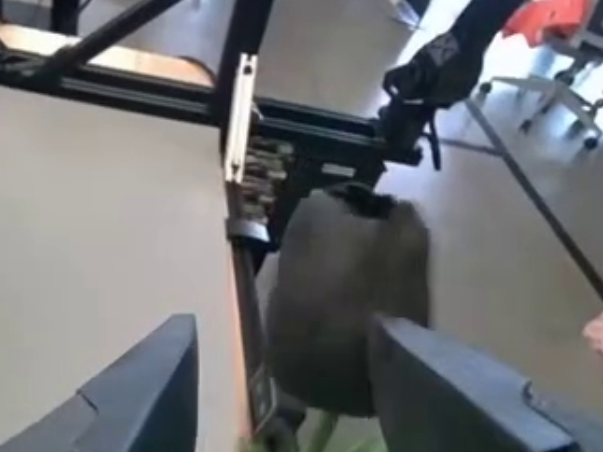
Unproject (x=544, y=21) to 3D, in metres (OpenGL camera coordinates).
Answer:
(1.170, 1.000, -3.151)

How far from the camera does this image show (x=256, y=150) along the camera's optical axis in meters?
0.813

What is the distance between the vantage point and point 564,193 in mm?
2919

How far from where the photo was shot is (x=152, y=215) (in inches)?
23.60

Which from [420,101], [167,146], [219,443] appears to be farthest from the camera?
[420,101]

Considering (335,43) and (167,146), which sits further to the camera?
(335,43)

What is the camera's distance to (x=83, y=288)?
496mm

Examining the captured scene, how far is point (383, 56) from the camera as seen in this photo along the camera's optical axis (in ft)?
11.748

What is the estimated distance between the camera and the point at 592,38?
306.3 centimetres

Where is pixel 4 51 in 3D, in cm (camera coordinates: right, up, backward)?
(-36.4, 21.5, -70.5)

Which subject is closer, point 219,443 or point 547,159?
point 219,443

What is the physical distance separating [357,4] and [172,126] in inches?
146.08

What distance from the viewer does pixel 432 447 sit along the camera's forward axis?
0.081 meters

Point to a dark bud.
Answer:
[346, 303]

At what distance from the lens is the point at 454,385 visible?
0.251 ft

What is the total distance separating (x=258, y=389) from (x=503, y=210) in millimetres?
2327

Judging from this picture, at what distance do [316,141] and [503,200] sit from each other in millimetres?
2025

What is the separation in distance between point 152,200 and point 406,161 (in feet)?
1.292
